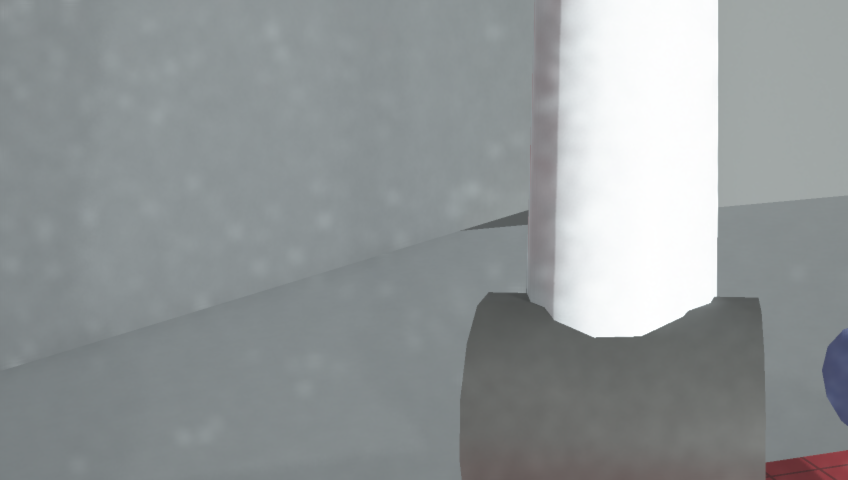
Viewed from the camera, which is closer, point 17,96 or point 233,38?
point 17,96

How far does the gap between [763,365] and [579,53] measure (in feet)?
0.360

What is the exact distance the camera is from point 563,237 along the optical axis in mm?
307

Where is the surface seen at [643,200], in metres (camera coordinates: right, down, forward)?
(0.066, -0.012, 0.298)

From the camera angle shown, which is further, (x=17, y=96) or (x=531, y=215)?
(x=17, y=96)

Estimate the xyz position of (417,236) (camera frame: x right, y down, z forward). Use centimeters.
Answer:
(-3.1, -1.6, 465.3)

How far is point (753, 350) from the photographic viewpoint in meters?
0.281

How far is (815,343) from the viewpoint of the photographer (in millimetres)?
2920

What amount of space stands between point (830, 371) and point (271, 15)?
3.526 metres

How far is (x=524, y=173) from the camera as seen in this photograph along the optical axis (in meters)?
5.353

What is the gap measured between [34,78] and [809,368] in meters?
2.438

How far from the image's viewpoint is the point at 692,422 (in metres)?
0.277

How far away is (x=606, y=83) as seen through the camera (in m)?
0.305

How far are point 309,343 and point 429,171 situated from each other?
5.555 ft

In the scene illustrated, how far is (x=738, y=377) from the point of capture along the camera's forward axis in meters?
0.278

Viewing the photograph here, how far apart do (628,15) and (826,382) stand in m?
0.289

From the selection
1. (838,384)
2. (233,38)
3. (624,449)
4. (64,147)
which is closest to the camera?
(624,449)

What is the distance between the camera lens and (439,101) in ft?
15.429

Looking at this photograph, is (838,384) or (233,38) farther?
(233,38)

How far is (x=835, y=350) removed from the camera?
50.5cm

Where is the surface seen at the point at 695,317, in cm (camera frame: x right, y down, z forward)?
(8.1, 2.3, 29.6)

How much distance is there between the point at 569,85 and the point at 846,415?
292 mm

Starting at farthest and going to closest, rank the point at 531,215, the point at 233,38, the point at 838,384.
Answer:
the point at 233,38 > the point at 838,384 > the point at 531,215
